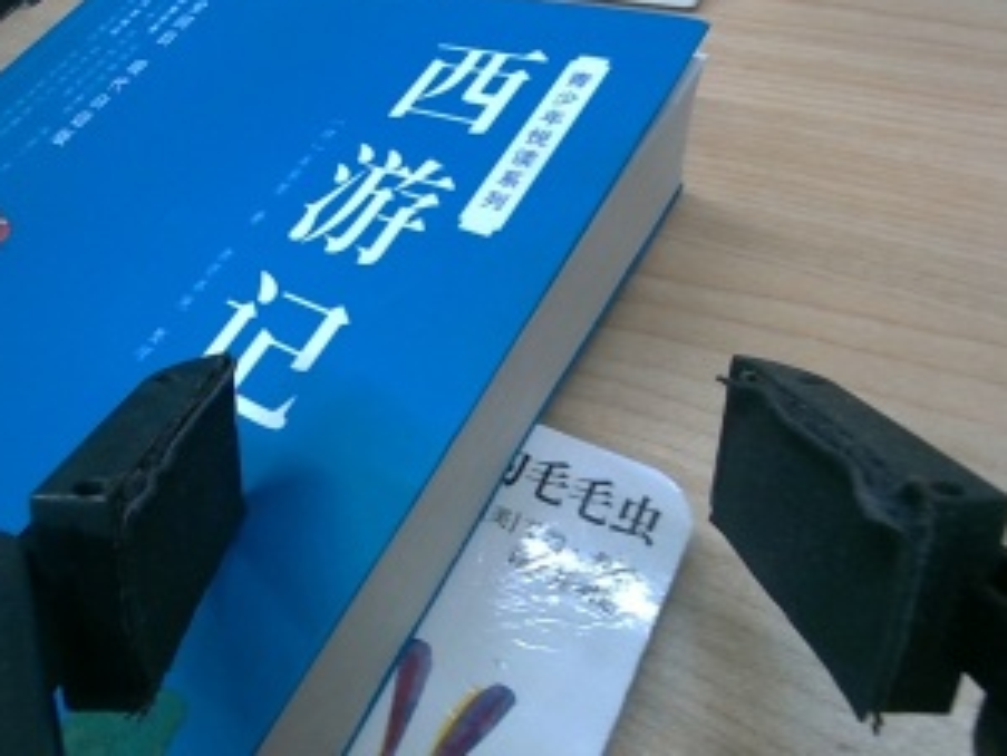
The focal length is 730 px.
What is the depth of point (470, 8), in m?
0.155
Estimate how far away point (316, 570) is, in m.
0.096
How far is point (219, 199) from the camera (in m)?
0.141
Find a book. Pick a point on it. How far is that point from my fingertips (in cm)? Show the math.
Where the fingertips would meet: at (474, 396), depth ≈ 11.2 cm
Book: at (510, 680), depth ≈ 11.4 cm
Ahead = object depth - fingertip depth = 11.4 - 11.2 = 0.2 cm
Right of the fingertips ≈ 0.6 cm
Down from the fingertips ≈ 4.5 cm
Total distance = sqrt(ahead^2 + right^2 + down^2) = sqrt(0.2^2 + 0.6^2 + 4.5^2) = 4.5 cm
